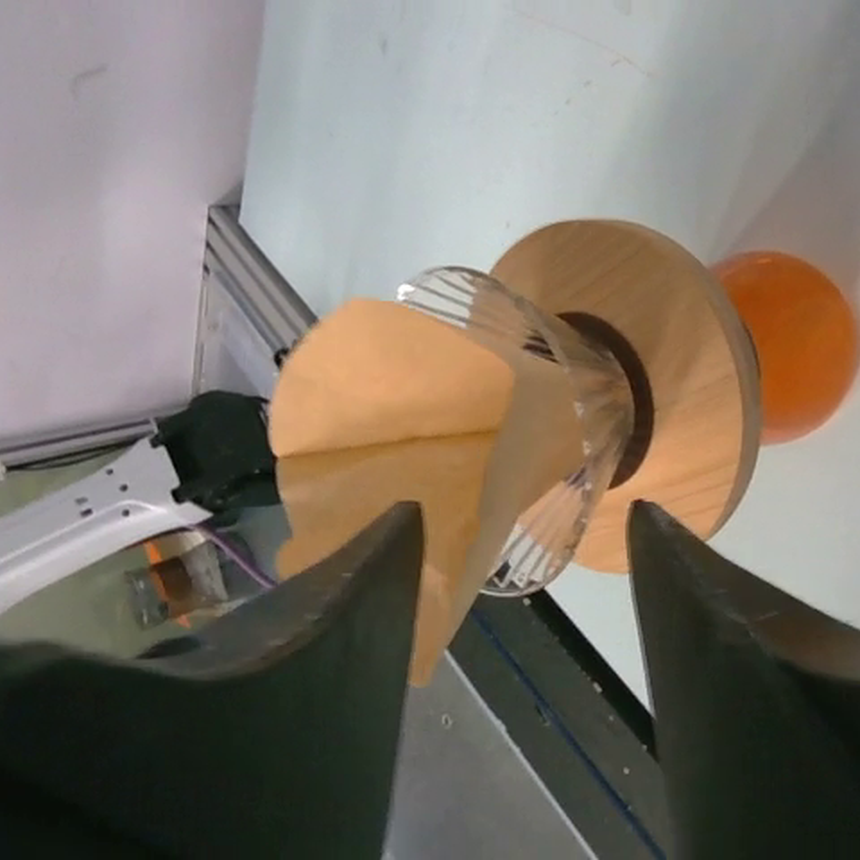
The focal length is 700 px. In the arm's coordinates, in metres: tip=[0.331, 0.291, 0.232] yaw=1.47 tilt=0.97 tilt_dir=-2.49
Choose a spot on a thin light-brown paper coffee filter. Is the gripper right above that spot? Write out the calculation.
Thin light-brown paper coffee filter: at (393, 411)
Where the gripper would land: (525, 513)
Offset right in the picture ≈ -0.034 m
Offset up in the picture ≈ 0.019 m
Picture right, in the arm's axes = (cos(yaw), sin(yaw)) = (cos(1.47), sin(1.47)) = (0.101, 0.995)
Picture up, in the arm's axes = (-sin(yaw), cos(yaw)) = (-0.995, 0.101)
Move = offset right × picture right + offset up × picture up = -0.034 × (0.101, 0.995) + 0.019 × (-0.995, 0.101) = (-0.022, -0.032) m
Goal = tip + move = (0.331, 0.291) + (-0.022, -0.032) = (0.309, 0.259) m
Distance to move = √((-0.022)² + (-0.032)²) = 0.039 m
Lined up (within 0.02 m)? 0.039 ≥ 0.02, so no
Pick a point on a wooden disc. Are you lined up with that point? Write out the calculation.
Wooden disc: at (620, 273)
Where the gripper would land: (525, 513)
Offset right in the picture ≈ -0.035 m, ignoring height (the point only appears right of the landing spot because of the viewpoint)
Offset up in the picture ≈ 0.049 m
Picture right, in the arm's axes = (cos(yaw), sin(yaw)) = (cos(1.47), sin(1.47)) = (0.101, 0.995)
Picture up, in the arm's axes = (-sin(yaw), cos(yaw)) = (-0.995, 0.101)
Move = offset right × picture right + offset up × picture up = -0.035 × (0.101, 0.995) + 0.049 × (-0.995, 0.101) = (-0.052, -0.030) m
Goal = tip + move = (0.331, 0.291) + (-0.052, -0.030) = (0.279, 0.261) m
Distance to move = √((-0.052)² + (-0.030)²) = 0.060 m
Lined up (within 0.02 m)? 0.060 ≥ 0.02, so no
